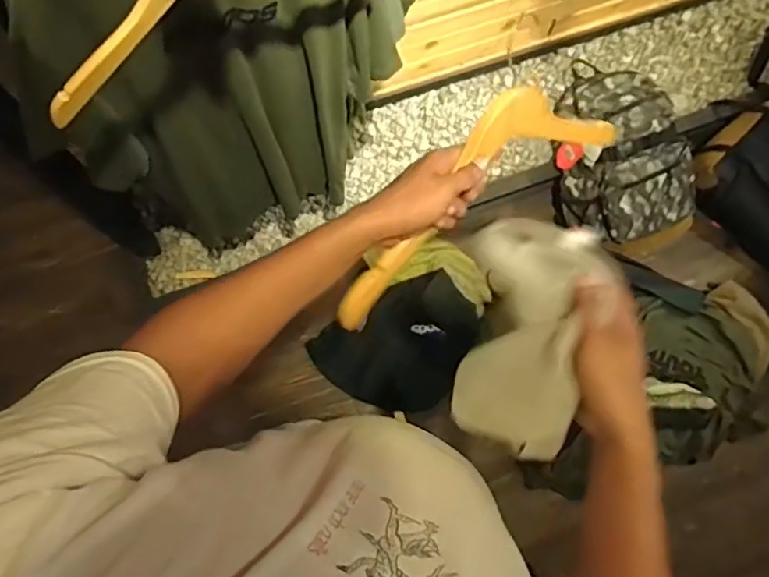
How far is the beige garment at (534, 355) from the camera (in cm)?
53.0
